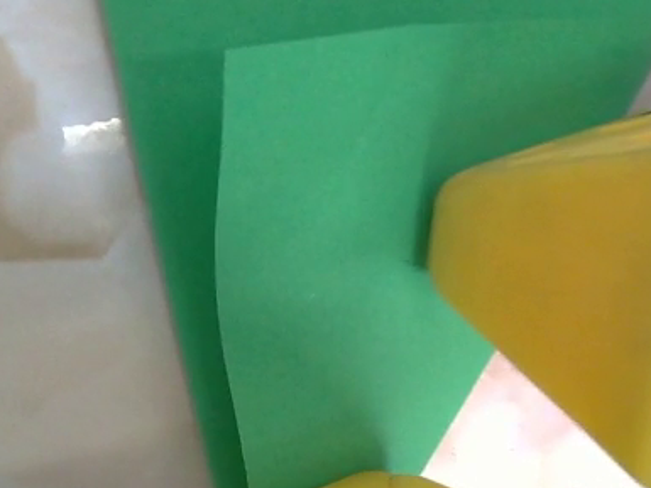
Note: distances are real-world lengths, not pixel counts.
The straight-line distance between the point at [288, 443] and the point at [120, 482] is 0.02 m.
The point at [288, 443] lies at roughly 0.09 m from the camera.
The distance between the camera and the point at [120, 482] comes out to 0.08 m.
